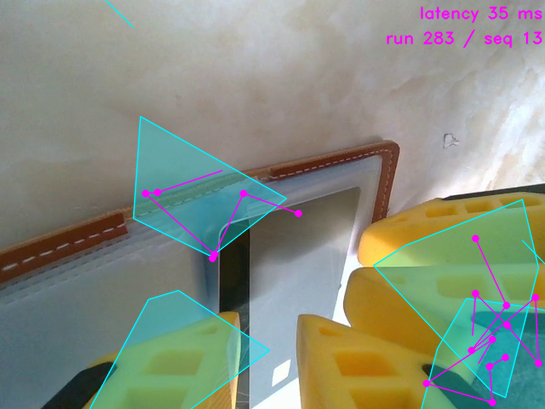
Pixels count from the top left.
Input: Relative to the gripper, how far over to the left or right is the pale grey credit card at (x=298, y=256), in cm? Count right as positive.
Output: +1.0
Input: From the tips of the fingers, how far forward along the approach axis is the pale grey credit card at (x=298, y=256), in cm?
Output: 2.7
